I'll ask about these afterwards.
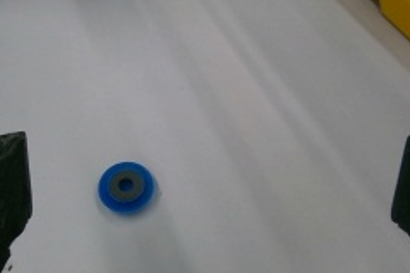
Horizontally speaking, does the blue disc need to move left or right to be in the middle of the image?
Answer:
Right.
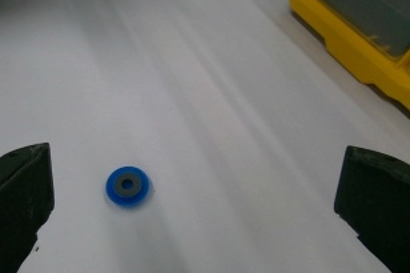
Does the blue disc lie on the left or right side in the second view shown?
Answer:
Left.
